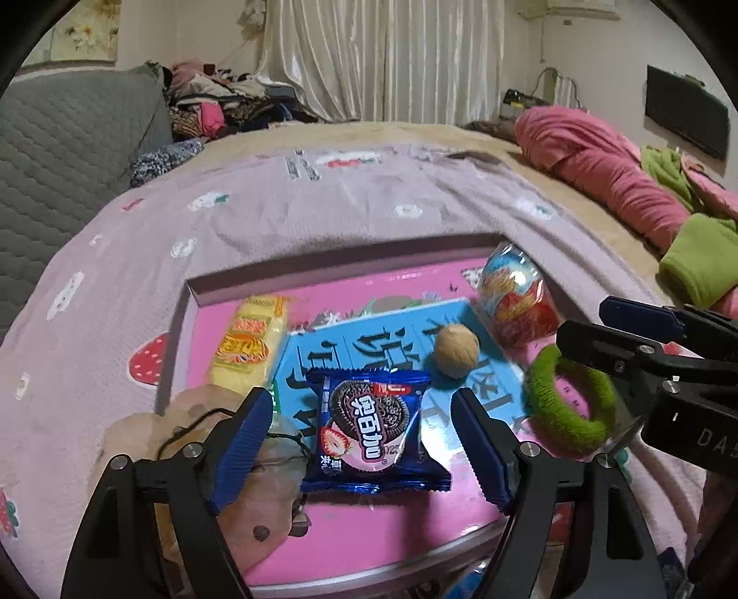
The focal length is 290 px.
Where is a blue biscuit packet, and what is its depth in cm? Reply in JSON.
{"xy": [374, 431], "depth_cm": 12.7}
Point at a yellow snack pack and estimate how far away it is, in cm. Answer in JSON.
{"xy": [249, 343], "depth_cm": 16.1}
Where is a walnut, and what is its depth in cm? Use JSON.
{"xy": [457, 351], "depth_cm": 16.1}
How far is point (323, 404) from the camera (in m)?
0.138
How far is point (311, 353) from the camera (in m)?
0.191
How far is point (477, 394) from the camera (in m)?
0.170
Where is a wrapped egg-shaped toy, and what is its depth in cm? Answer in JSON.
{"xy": [514, 297], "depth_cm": 17.0}
